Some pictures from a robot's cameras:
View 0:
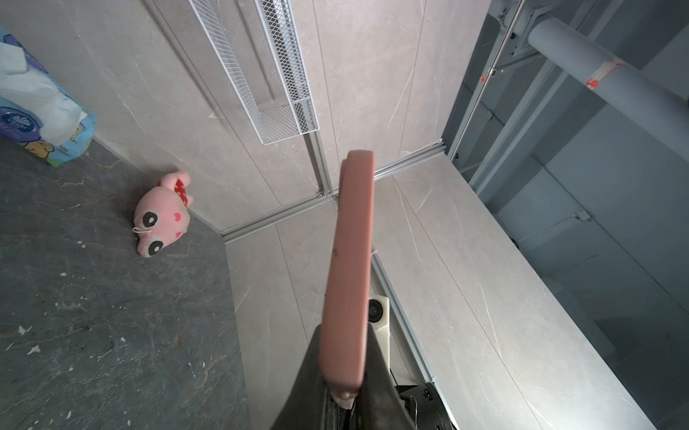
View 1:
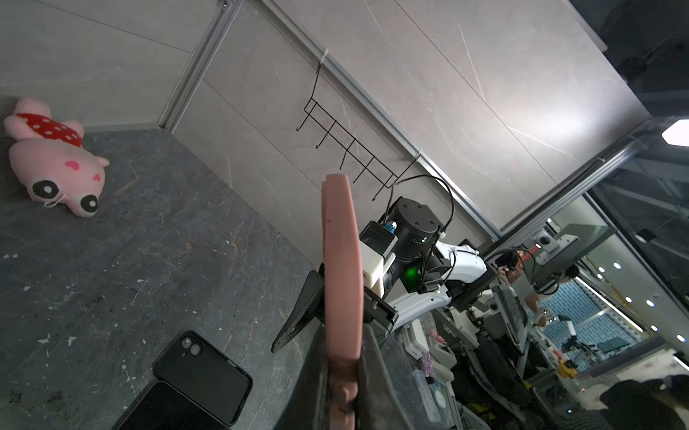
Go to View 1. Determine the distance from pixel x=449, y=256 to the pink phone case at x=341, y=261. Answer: 42 cm
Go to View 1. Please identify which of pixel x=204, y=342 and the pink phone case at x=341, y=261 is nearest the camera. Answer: The pink phone case at x=341, y=261
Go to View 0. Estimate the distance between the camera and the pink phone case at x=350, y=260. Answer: 7 cm
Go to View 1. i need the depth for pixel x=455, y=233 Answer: 77 cm
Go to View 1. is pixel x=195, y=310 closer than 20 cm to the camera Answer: No
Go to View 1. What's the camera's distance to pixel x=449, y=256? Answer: 43 cm
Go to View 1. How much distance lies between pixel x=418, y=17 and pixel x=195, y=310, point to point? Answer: 82 cm
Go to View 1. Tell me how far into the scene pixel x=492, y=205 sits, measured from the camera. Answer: 73 cm
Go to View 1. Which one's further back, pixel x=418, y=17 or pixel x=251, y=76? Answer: Pixel x=251, y=76
